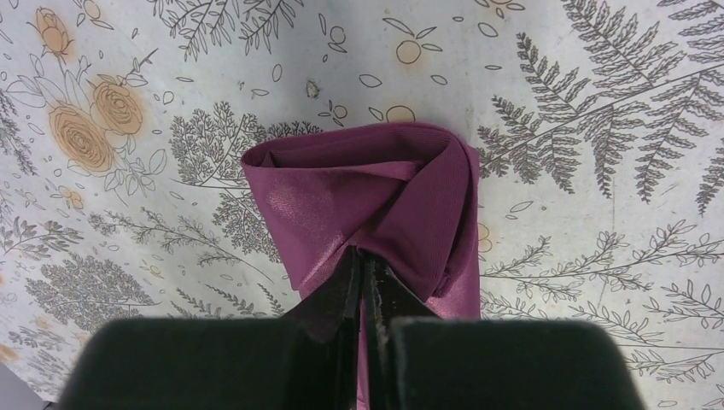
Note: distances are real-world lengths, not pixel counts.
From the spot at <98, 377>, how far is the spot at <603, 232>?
They're about 6.4 inches apart.
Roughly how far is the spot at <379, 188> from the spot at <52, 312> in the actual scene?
approx 14.3 inches
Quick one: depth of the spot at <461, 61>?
5.0 inches from the camera.
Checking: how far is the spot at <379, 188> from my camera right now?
I'd estimate 5.6 inches.
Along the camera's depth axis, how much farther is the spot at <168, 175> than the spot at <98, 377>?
I'd say 6.5 inches.
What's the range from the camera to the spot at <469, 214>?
Around 5.6 inches.
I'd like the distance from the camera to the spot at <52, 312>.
13.1 inches or so.
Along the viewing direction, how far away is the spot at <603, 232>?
The spot at <603, 232> sits about 5.7 inches away.
